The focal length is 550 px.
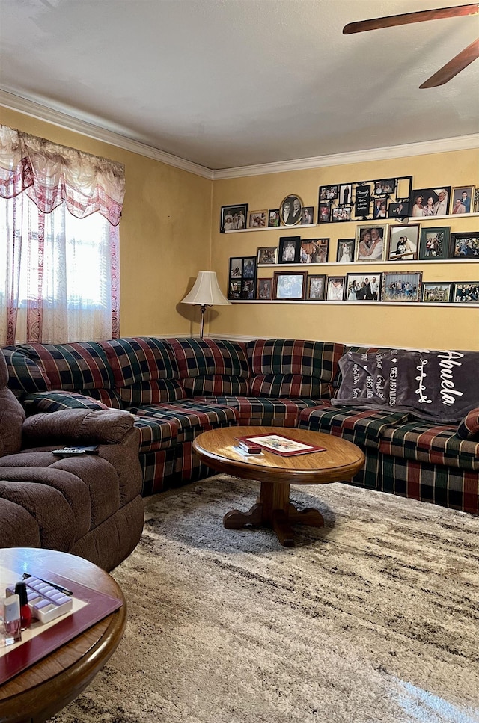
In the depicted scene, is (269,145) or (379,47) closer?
(379,47)

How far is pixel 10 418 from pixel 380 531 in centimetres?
190

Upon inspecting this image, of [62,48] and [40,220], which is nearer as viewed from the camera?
[62,48]

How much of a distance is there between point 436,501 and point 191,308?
2759 mm

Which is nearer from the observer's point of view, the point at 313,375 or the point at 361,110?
the point at 361,110

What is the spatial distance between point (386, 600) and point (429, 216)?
2.91 m

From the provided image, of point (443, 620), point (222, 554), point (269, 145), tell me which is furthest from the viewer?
point (269, 145)

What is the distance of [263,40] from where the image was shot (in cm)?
261

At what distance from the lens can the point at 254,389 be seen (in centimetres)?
445

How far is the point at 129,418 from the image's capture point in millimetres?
2533

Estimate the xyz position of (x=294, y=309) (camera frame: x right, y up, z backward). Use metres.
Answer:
(0.48, 0.46, -4.78)

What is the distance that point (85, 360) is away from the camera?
3.58 m

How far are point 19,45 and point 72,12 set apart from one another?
0.50 meters

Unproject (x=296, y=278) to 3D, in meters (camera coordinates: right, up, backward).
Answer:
(0.49, 0.71, -4.73)

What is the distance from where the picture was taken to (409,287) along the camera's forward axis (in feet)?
13.7

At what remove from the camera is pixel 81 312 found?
3.93 meters

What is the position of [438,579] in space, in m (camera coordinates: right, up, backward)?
(0.84, -0.92, -2.32)

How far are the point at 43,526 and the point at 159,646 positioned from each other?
0.55 metres

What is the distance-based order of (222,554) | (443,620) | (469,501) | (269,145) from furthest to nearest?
(269,145) → (469,501) → (222,554) → (443,620)

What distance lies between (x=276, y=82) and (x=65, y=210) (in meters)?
1.64

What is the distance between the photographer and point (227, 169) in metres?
5.02

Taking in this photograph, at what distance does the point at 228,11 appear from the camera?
2.37 metres

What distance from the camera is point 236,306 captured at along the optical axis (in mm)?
5133
